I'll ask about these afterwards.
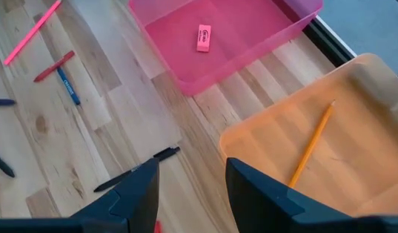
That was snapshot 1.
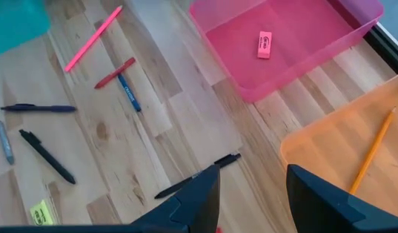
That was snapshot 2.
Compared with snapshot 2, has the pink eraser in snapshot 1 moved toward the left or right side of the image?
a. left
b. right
a.
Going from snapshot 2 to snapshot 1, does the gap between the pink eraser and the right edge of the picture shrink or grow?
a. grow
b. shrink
a.
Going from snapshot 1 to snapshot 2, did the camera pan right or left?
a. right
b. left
b.
